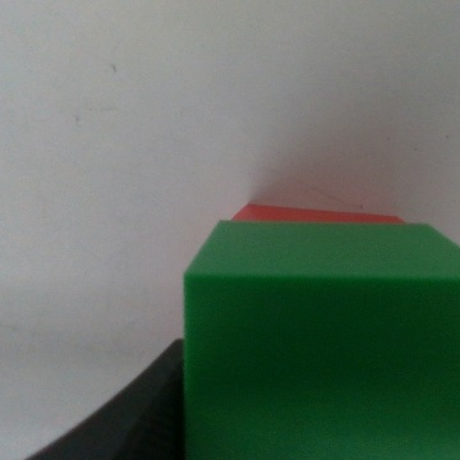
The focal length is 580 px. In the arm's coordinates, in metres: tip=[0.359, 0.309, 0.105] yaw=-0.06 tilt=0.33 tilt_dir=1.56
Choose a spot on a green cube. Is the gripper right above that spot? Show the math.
Green cube: pixel (343, 345)
Going straight down, the gripper lands at: (323, 388)
Error right in the picture ≈ 0.003 m
Error up in the picture ≈ 0.014 m
Picture right, in the arm's axes = (cos(yaw), sin(yaw)) = (cos(-0.06), sin(-0.06)) = (0.998, -0.060)
Picture up, in the arm's axes = (-sin(yaw), cos(yaw)) = (0.060, 0.998)
Move = error right × picture right + error up × picture up = 0.003 × (0.998, -0.060) + 0.014 × (0.060, 0.998) = (0.004, 0.014) m
New position = tip + move = (0.359, 0.309) + (0.004, 0.014) = (0.363, 0.323) m
Length of the move = √(0.004² + 0.014²) = 0.015 m
Lined up (within 0.02 m)? 0.015 < 0.02, so yes
